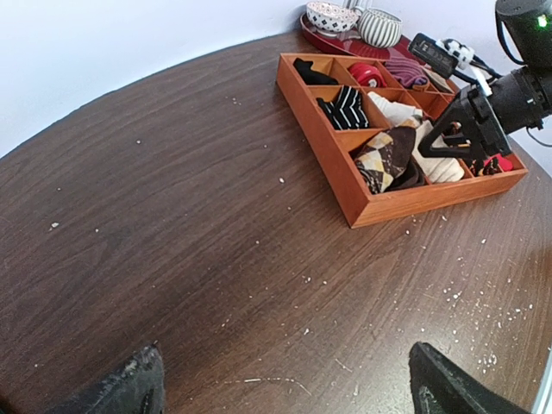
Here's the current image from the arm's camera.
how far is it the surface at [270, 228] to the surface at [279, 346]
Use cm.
11 cm
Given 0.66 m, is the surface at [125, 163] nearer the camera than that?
yes
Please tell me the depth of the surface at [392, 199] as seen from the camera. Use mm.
273 mm
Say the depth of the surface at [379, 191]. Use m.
0.28 m
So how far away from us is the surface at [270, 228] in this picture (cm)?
28 cm
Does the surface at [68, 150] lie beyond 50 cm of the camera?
no
